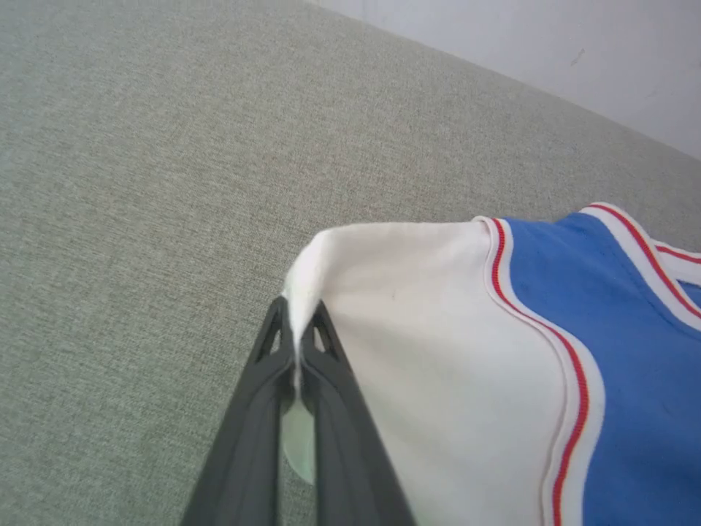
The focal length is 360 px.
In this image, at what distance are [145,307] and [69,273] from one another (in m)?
0.036

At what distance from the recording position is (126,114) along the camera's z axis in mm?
184

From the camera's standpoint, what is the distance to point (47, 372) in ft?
0.403

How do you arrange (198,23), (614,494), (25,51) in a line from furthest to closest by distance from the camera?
(198,23), (25,51), (614,494)

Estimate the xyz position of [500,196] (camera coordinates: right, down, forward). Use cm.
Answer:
(8.6, -3.8, 21.9)

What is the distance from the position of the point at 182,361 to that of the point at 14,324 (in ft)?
0.225

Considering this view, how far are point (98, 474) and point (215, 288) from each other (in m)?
0.077

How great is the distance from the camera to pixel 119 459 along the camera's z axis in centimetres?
11.9

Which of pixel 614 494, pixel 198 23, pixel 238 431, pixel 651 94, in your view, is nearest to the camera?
pixel 238 431

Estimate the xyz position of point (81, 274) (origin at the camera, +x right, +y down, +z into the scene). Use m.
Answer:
(-0.112, 0.005, 0.139)

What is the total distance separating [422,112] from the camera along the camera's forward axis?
9.81 inches

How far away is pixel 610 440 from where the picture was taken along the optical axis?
15.4 cm

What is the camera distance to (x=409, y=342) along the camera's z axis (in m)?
0.151

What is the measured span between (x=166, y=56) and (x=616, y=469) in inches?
12.54

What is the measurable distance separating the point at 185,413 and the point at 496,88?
1.066 feet

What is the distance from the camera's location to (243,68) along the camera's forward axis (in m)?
0.229

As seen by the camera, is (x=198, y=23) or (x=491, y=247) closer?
(x=491, y=247)

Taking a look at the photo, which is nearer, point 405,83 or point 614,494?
point 614,494

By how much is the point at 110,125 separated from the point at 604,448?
273 millimetres

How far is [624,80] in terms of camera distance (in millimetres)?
451

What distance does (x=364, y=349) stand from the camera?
0.468 ft

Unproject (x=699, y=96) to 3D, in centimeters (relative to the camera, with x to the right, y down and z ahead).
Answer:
(41.5, -19.8, 44.6)

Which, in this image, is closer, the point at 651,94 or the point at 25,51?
the point at 25,51
